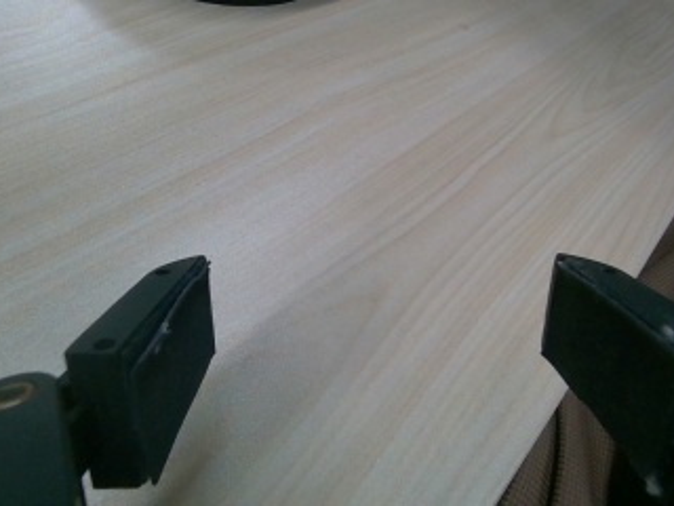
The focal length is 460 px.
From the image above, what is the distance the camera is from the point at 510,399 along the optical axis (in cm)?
15.7

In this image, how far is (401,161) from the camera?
0.637ft

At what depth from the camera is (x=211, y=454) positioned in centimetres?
12.3

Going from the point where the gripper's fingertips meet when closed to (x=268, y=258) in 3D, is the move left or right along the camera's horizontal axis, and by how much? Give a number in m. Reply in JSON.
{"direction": "left", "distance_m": 0.032}

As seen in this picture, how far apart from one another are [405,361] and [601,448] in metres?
0.081

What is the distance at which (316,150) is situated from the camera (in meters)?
0.183

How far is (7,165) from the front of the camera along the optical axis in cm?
14.3

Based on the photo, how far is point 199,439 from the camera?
124 mm

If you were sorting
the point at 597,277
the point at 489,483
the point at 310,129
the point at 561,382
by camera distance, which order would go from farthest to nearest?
1. the point at 310,129
2. the point at 561,382
3. the point at 489,483
4. the point at 597,277

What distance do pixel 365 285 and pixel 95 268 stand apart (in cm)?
8.6

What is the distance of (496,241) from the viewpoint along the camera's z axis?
0.618 ft

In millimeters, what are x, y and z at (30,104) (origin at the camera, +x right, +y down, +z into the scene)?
(-105, -51, 155)

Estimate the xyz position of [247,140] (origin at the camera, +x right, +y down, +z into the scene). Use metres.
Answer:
(-0.034, -0.043, 0.175)

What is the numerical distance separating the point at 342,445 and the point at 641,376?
0.283 ft

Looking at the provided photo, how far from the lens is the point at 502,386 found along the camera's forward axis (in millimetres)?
158

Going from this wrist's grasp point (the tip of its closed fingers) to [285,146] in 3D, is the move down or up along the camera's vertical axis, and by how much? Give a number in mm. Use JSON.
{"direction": "up", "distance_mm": 49}

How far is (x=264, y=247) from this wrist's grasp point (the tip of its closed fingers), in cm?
5.5

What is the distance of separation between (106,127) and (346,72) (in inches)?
4.20

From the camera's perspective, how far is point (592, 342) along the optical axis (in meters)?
0.082

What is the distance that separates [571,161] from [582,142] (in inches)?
0.77

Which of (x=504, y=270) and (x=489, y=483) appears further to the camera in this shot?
(x=504, y=270)

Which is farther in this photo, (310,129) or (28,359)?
(310,129)

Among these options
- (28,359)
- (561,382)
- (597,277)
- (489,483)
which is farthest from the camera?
(561,382)

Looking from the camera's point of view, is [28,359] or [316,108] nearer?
[28,359]

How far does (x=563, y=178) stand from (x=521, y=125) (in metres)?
0.034

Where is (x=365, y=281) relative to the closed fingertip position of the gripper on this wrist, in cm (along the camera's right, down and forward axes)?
(0.1, 0.2, 4.8)

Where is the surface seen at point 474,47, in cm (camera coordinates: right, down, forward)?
(7.6, -11.4, 25.2)
